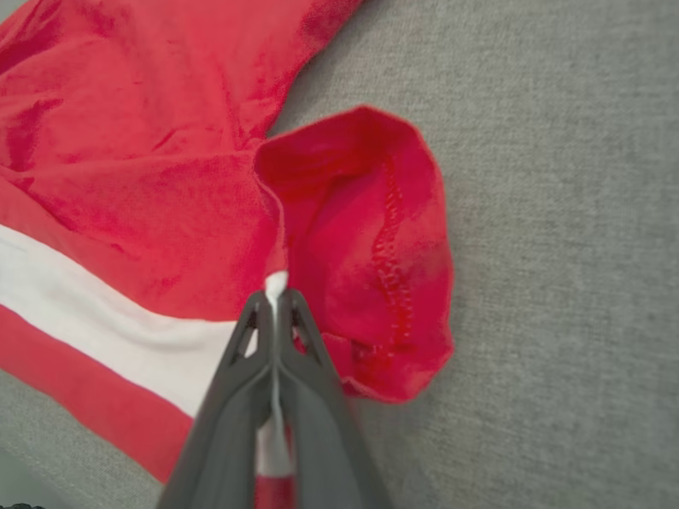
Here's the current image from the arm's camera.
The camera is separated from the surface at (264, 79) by 14.7 cm.
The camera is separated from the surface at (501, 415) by 10.8 cm.
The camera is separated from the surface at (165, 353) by 12.7 cm.
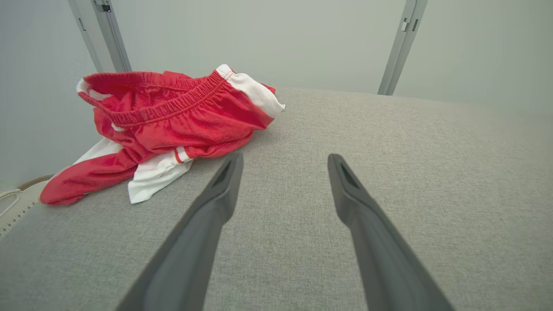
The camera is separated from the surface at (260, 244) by 19.0 cm.
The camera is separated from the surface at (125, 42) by 72.0 cm.
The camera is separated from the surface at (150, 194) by 21.9 cm.
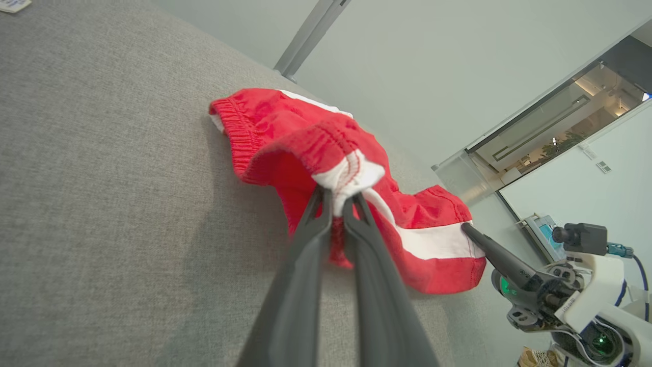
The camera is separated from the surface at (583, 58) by 88.3 cm.
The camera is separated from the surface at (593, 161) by 261.9 cm.
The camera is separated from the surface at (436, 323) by 27.8 cm.
